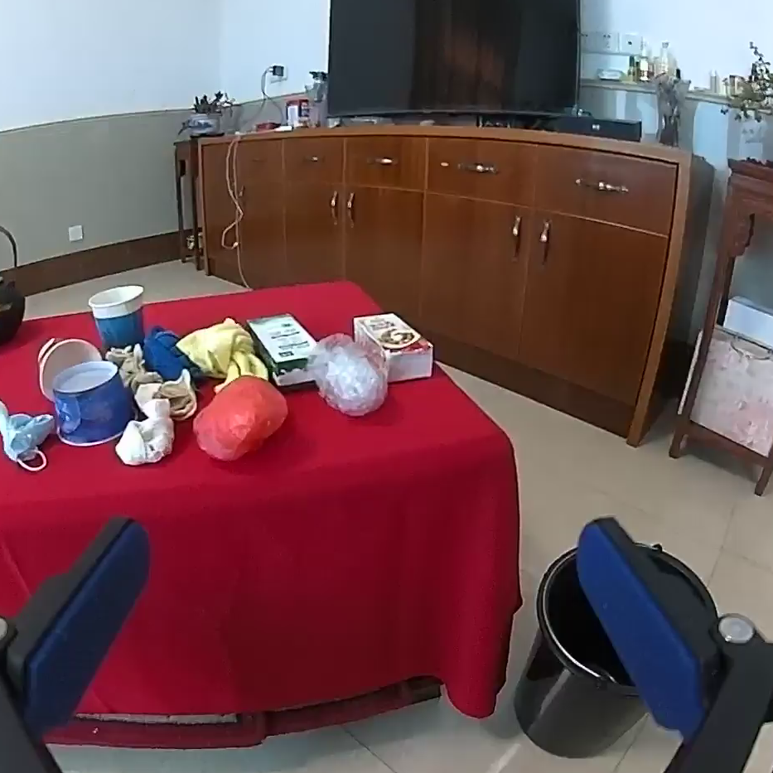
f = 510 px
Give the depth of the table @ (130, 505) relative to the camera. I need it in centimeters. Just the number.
35.7
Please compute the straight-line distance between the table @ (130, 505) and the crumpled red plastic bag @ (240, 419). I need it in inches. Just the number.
4.4
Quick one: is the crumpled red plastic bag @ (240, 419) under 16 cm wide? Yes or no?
Yes.
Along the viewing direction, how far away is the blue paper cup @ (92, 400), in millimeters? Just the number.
407
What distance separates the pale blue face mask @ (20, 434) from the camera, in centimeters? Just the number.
36.9
